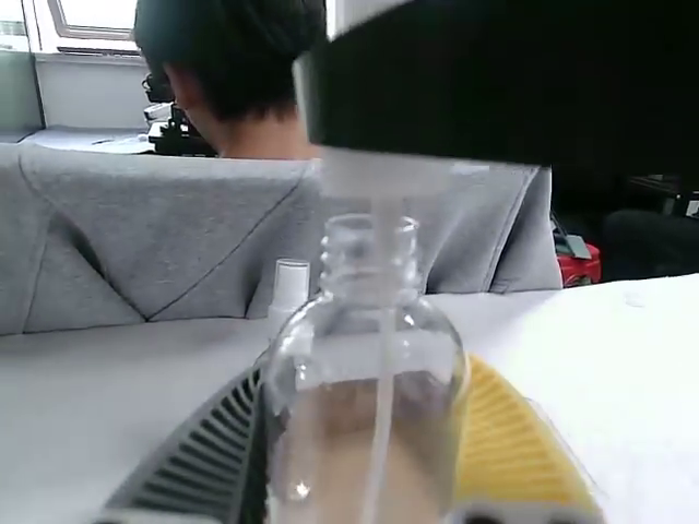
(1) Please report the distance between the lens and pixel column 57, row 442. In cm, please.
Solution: 35.1
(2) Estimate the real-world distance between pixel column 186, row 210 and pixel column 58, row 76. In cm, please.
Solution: 193.6
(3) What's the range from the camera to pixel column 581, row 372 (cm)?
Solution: 43.6
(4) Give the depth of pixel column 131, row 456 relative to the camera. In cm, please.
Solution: 33.9
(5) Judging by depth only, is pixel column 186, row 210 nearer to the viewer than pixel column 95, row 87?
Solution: yes
